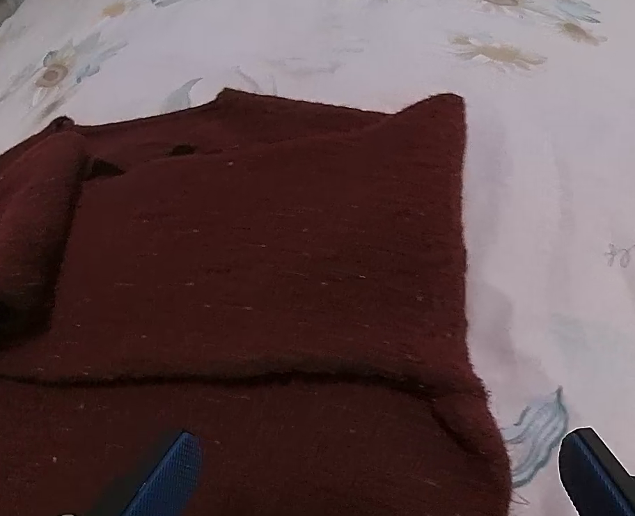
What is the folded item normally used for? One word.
Wearing
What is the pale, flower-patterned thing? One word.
Bedsheet
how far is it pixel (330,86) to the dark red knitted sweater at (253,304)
7.9 inches.
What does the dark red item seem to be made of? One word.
Fabric
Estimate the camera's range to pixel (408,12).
15.3 inches.
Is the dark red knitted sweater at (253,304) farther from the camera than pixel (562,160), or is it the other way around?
Pixel (562,160).
